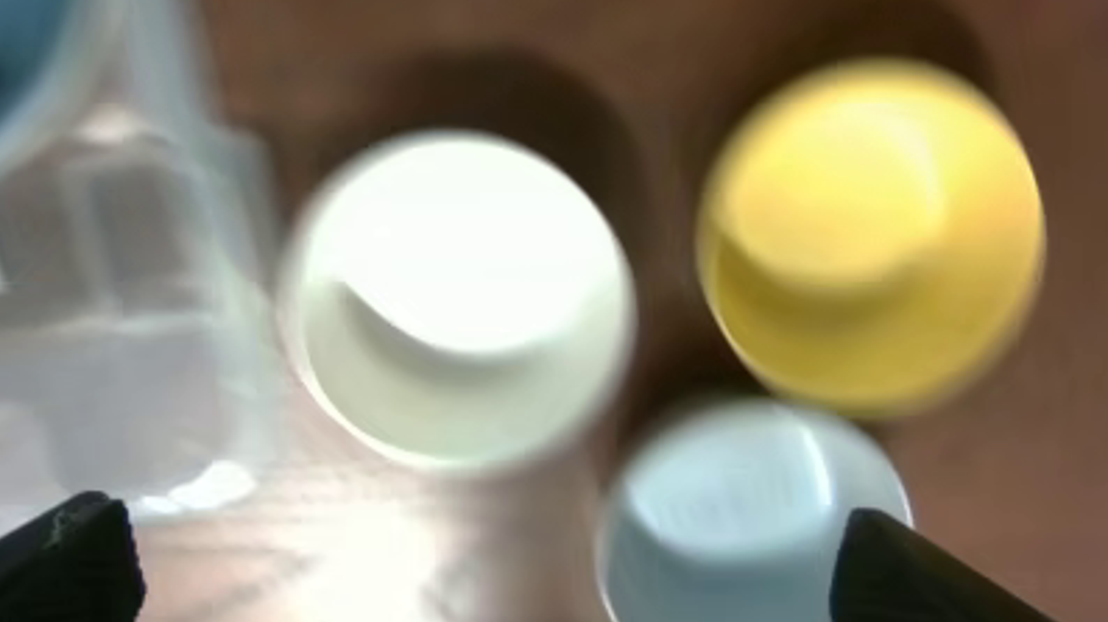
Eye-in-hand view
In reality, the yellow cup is thirteen centimetres wide.
